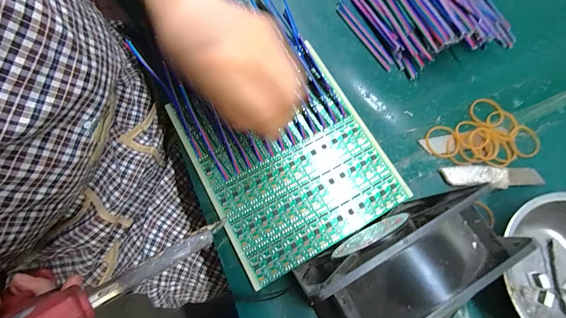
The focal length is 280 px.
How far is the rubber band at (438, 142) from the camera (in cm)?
28.3
